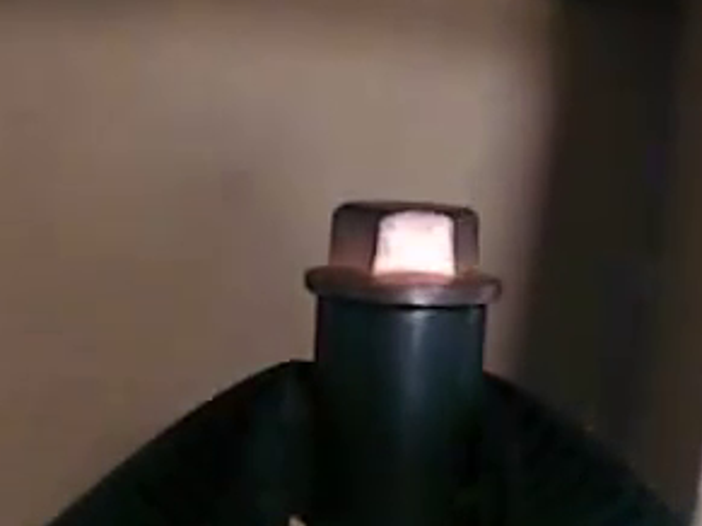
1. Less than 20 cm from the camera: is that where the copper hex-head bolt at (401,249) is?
yes
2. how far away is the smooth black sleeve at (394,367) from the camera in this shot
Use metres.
0.123
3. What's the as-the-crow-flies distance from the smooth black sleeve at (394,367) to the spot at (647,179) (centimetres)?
8.6
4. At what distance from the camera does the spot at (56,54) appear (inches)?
8.5
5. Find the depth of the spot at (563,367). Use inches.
7.2
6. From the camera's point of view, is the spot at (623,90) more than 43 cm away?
no
